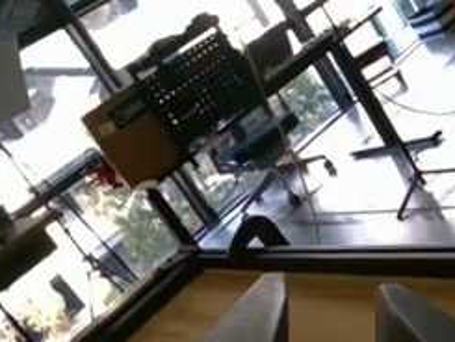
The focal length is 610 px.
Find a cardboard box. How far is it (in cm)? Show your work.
Position in the image: (132, 136)
Opposite edges: (106, 100), (160, 178)
Span in pixels = sqrt((160 - 106)**2 + (178 - 100)**2) = 95 px
True span ~ 38.6 cm
Distance = focal length * true span / span in pixels = 610 * 38.6 / 95 = 247.9 cm
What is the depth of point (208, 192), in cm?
393.0
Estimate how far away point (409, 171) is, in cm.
314.5
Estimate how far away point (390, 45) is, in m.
4.600
